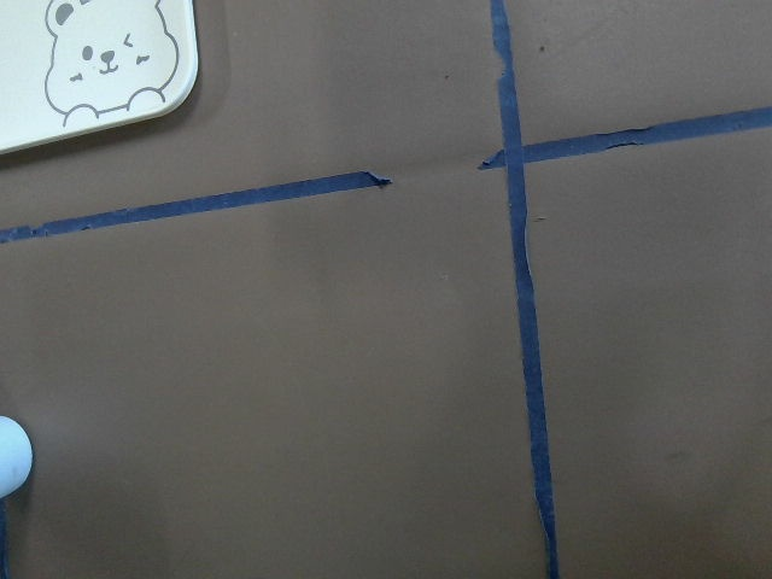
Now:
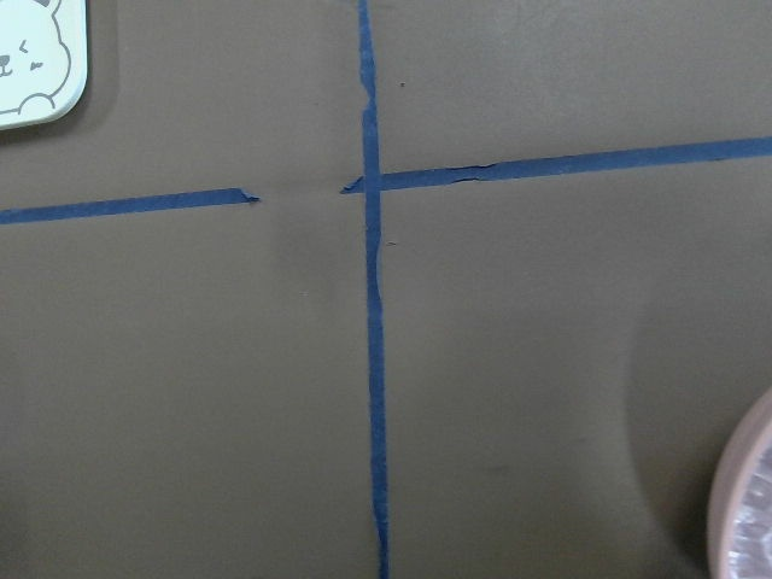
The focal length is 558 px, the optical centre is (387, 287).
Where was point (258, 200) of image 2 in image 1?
[389, 183]
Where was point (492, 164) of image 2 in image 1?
[651, 126]
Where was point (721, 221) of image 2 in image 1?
out of view
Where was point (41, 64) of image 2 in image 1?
[148, 57]
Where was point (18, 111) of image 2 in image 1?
[127, 107]
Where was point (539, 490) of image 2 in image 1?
[723, 475]
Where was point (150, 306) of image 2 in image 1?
[279, 300]
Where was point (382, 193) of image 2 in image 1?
[526, 166]
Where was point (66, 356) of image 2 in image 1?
[194, 356]
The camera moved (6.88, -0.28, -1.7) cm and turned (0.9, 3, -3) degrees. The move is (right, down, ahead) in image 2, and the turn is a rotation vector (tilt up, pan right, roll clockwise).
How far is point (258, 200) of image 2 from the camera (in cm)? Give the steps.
Match in image 1: (389, 183)
Lens distortion: small
Without the rotation = (389, 183) rotated by (-0.9, -3, 3) degrees = (365, 191)
Parallax in x = 365 - 258 = 107 px
Pixels from centre = 365 - 387 = -22 px
Depth = (focal length * move right - pixels from centre * move ahead) / parallax = (558 * 6.88 - (-22) * (-1.7)) / 107 = (3839.04 - 37.4) / 107 = 3801.64 / 107 = 35.5 cm
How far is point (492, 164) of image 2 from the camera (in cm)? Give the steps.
Match in image 1: (651, 126)
Lens distortion: small
Without the rotation = (651, 126) rotated by (-0.9, -3, 3) degrees = (623, 152)
Parallax in x = 623 - 492 = 131 px
Pixels from centre = 623 - 387 = 236 px
Depth = (focal length * move right - pixels from centre * move ahead) / parallax = (558 * 6.88 - 236 * (-1.7)) / 131 = (3839.04 - (-401.2)) / 131 = 4240.24 / 131 = 32.4 cm
